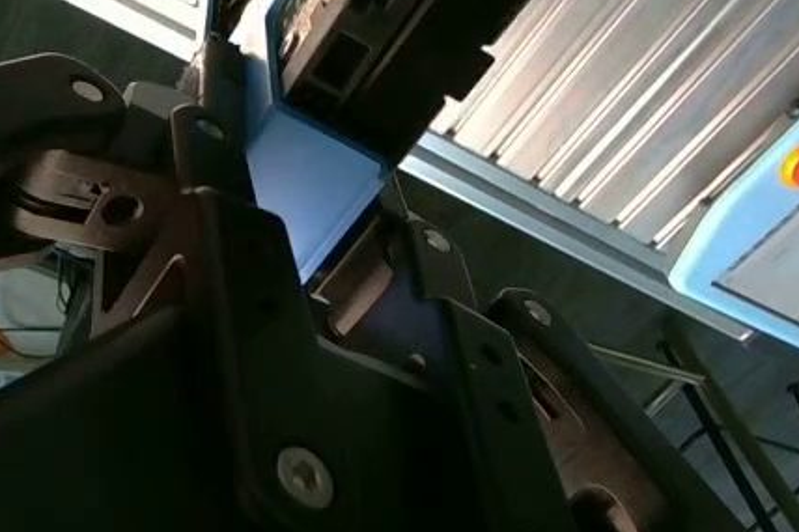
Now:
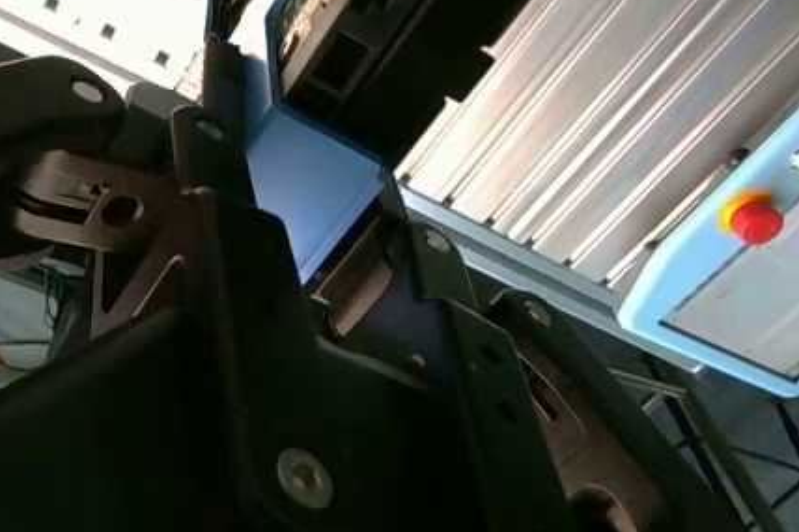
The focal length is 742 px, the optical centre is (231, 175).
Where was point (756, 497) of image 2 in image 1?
[779, 483]
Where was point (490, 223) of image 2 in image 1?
[536, 180]
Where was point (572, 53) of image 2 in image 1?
out of view
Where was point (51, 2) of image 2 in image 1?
out of view
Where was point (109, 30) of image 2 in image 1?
out of view
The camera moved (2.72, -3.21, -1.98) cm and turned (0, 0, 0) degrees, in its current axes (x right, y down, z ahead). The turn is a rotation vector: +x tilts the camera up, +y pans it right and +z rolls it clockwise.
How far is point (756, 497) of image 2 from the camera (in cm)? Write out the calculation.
Match in image 1: (779, 483)
Lens distortion: too large to triangulate
Depth ≈ 136.4 cm
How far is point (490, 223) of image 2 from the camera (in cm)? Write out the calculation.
Match in image 1: (536, 180)
Lens distortion: small
With the camera's turn undone = (536, 180) rotated by (0, 0, 0) degrees = (536, 180)
Disparity in x = 536 − 490 = 46 px
Pixels from centre = 536 − 231 = 305 px
Depth = (focal length × move right − pixels from centre × move ahead) / disparity = (742 × 2.72 − 305 × (-1.98)) / 46 = (2018.24 − (-603.9)) / 46 = 2622.14 / 46 = 57.0 cm
